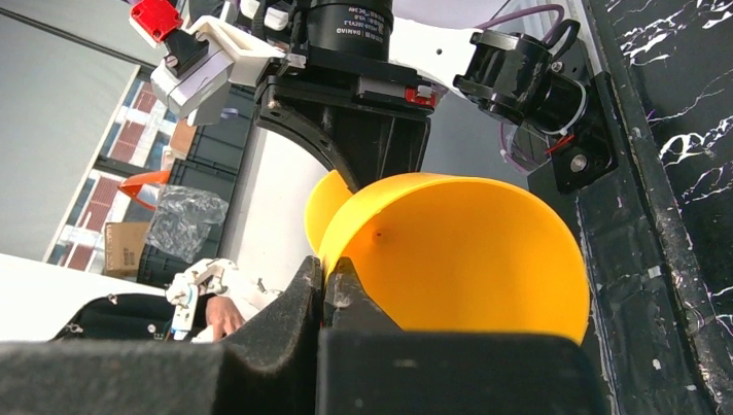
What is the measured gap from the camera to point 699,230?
1.188 feet

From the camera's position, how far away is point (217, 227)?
2274mm

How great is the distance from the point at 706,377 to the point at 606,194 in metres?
0.187

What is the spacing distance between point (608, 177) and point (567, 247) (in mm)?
367

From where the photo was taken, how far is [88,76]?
113.67 inches

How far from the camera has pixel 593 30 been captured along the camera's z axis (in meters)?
0.541

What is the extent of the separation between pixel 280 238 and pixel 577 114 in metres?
2.042

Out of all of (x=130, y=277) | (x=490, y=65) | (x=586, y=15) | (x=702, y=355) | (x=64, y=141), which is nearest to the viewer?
(x=702, y=355)

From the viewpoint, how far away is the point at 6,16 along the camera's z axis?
9.196ft

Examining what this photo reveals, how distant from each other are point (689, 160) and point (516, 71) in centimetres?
17.1

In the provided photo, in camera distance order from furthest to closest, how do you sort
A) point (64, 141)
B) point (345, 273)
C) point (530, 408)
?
1. point (64, 141)
2. point (345, 273)
3. point (530, 408)

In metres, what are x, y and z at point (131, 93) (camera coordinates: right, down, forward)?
(-1.600, -0.777, 2.967)

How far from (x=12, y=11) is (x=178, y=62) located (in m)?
3.628

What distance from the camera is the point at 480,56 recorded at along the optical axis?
0.466 meters

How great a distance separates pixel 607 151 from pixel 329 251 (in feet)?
1.377

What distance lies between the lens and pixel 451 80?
477 mm

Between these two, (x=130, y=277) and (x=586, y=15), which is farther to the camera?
(x=130, y=277)

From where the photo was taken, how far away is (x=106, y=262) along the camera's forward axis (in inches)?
85.85

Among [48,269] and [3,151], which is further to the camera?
[3,151]

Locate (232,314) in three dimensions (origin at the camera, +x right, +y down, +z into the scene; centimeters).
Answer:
(-28.7, 22.8, 94.0)

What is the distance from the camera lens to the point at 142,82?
118.82 inches

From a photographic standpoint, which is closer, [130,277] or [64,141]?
[130,277]

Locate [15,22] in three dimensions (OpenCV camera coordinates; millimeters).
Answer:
(-2290, -1211, 2813)
